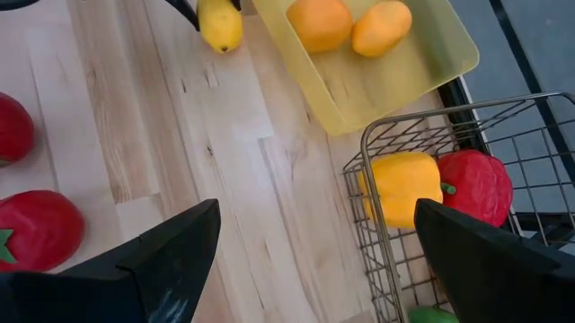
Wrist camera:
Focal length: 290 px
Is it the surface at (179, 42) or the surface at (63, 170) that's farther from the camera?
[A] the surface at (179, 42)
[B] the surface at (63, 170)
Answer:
A
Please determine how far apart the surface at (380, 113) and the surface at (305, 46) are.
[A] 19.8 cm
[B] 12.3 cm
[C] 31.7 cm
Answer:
B
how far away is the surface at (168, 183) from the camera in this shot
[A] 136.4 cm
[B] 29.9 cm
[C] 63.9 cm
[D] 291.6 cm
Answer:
B
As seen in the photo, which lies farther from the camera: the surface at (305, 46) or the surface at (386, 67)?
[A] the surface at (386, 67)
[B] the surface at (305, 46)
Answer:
A
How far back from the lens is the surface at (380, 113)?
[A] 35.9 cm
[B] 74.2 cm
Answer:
A
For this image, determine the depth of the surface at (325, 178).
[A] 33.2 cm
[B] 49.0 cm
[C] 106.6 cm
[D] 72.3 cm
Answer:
A
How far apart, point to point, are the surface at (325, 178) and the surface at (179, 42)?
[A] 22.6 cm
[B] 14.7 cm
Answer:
A
